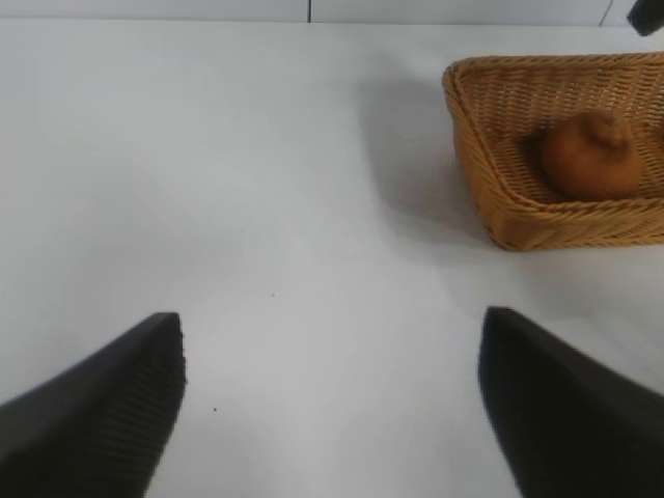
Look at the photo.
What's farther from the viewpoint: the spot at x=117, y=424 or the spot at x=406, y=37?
the spot at x=406, y=37
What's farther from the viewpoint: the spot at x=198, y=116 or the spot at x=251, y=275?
the spot at x=198, y=116
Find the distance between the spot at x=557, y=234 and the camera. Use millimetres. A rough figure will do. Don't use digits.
four hundred thirty-six millimetres
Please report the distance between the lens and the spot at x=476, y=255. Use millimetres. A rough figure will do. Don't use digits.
four hundred sixty-seven millimetres
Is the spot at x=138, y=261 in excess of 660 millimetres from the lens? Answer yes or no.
no
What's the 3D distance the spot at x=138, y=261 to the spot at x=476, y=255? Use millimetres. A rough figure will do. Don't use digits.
two hundred eighty-five millimetres
